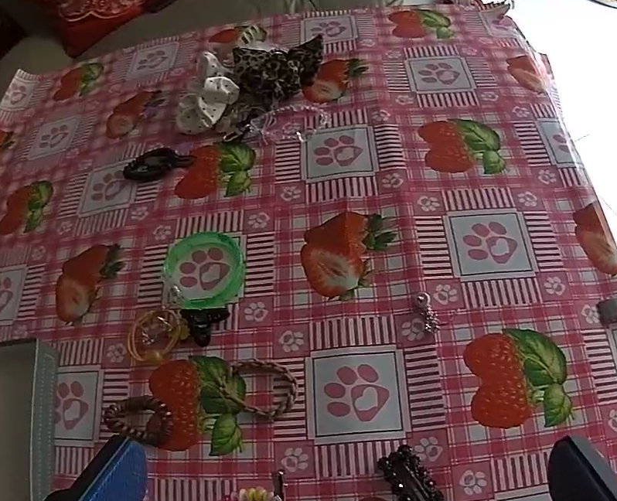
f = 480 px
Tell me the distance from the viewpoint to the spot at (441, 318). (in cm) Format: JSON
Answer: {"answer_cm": 36.4}
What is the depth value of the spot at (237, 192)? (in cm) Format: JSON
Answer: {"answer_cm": 46.6}
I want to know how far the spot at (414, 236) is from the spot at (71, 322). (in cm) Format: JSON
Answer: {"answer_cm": 33.0}
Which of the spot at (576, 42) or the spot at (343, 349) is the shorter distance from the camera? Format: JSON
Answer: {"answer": "spot at (343, 349)"}
